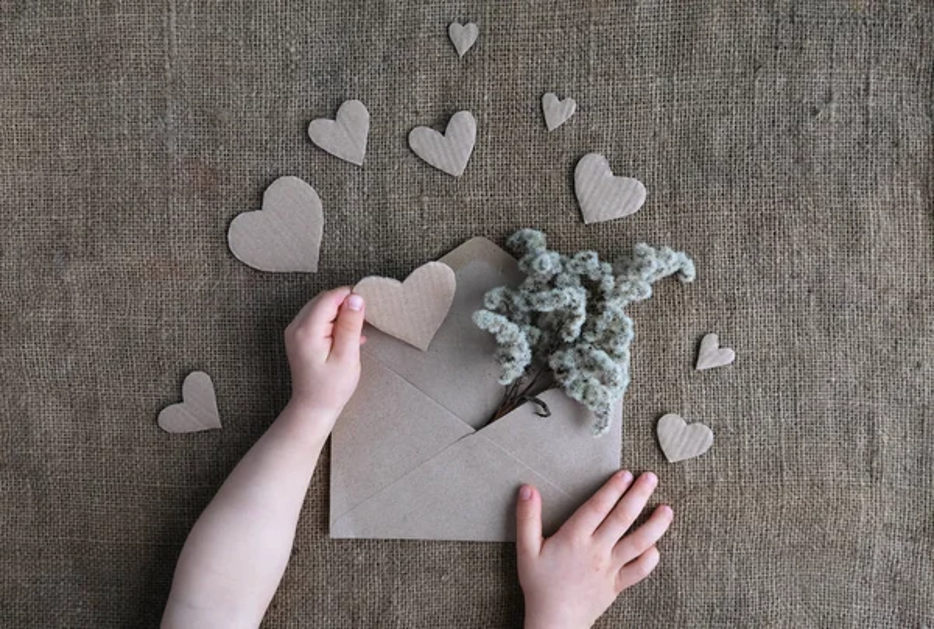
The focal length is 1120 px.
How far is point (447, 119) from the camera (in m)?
0.62
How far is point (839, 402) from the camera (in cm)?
62.2
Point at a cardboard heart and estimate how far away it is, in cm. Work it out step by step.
Pixel: (410, 302)
Edge pixels: (366, 313), (456, 287)
Apparent size = √((456 - 366)² + (313 - 287)²) = 94 px
Actual size ≈ 5.2 cm
Depth = focal length · actual size / apparent size = 1120 · 5.2 / 94 = 62.0 cm
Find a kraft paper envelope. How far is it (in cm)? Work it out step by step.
Pixel: (445, 435)
Edge pixels: (330, 534), (558, 391)
Apparent size = √((558 - 330)² + (534 - 391)²) = 269 px
Actual size ≈ 15.0 cm
Depth = focal length · actual size / apparent size = 1120 · 15.0 / 269 = 62.5 cm
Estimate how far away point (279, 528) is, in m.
0.60
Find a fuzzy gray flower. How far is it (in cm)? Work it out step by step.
Pixel: (572, 321)
Edge pixels: (494, 418), (668, 248)
Apparent size = √((668 - 494)² + (418 - 248)²) = 243 px
Actual size ≈ 13.0 cm
Depth = focal length · actual size / apparent size = 1120 · 13.0 / 243 = 59.9 cm
